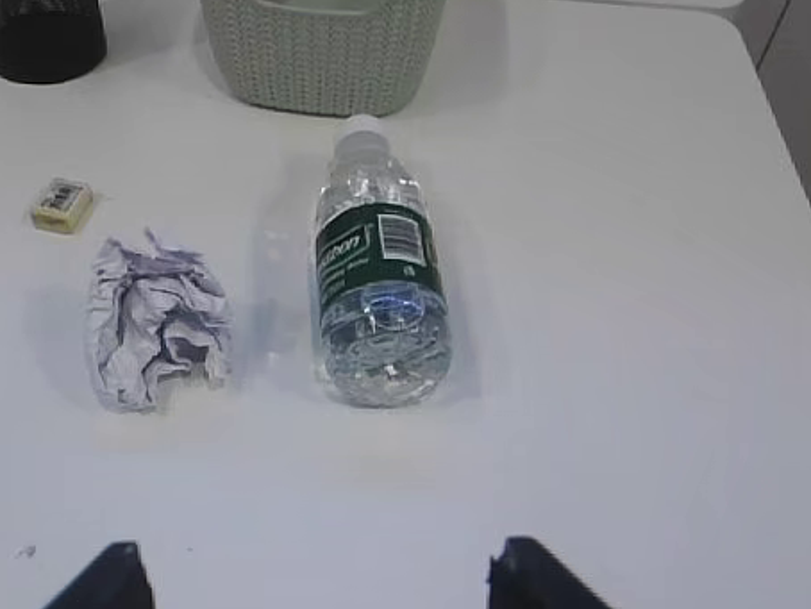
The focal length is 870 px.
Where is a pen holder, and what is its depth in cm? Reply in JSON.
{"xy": [41, 33], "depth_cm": 55.0}
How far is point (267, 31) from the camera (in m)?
0.514
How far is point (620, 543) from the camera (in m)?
0.378
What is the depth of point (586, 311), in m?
0.463
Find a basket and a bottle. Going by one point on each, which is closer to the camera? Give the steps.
Basket: pixel (324, 50), depth ≈ 51.9 cm
Bottle: pixel (386, 345), depth ≈ 38.2 cm
Compare the depths: 38.2 < 51.9
Closer: bottle
